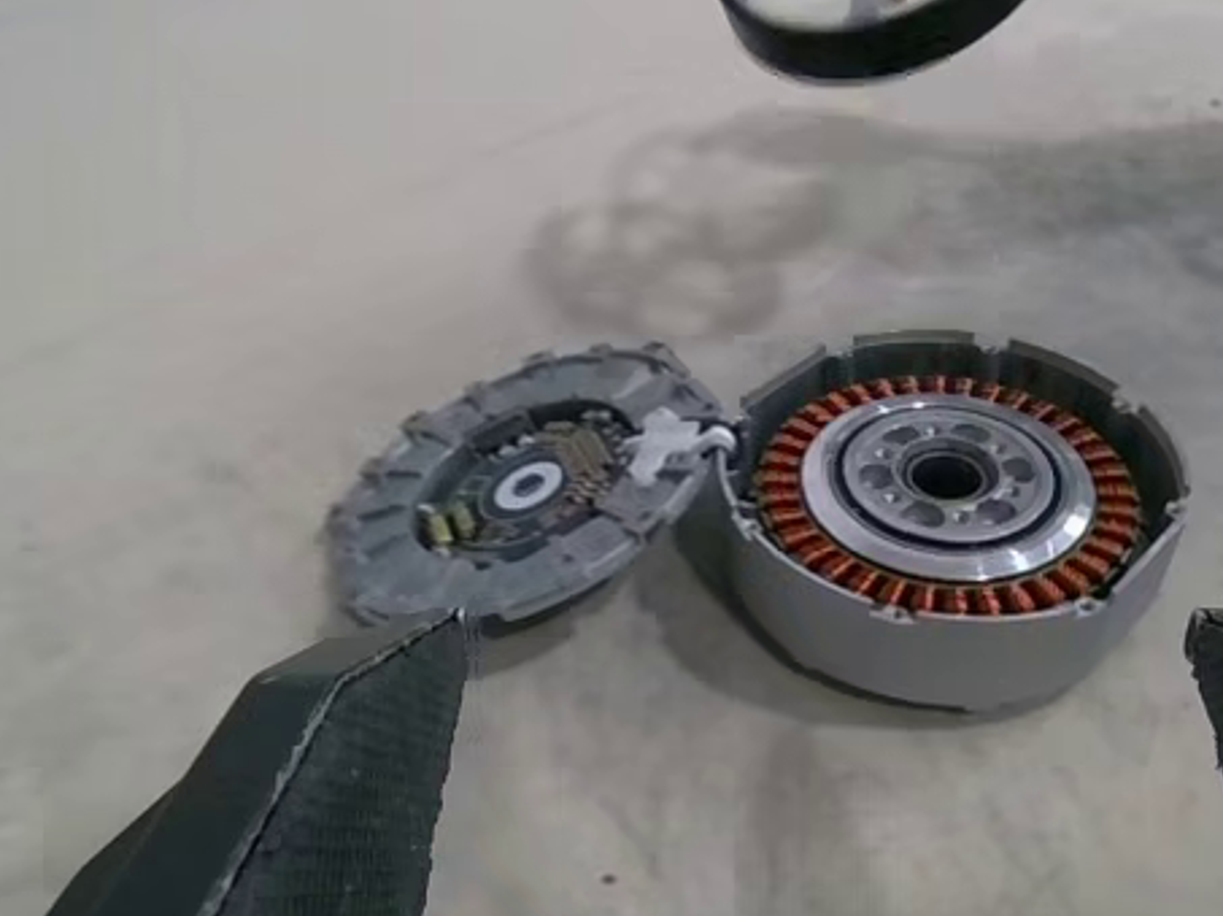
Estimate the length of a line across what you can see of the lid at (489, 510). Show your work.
Actual size ~ 8.9 cm
Edge pixels: (336, 587), (713, 399)
Size in pixels = sqrt((713 - 336)**2 + (587 - 399)**2) = 421 px
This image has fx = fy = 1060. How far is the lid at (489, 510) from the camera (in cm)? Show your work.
Distance from the camera = focal length * actual size / size in pixels = 1060 * 8.9 / 421 = 22.4 cm
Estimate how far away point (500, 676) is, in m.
0.209
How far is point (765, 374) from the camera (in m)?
0.280
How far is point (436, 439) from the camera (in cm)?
25.0
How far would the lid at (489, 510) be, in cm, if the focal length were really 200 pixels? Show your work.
Distance from the camera = focal length * actual size / size in pixels = 200 * 8.9 / 421 = 4.2 cm
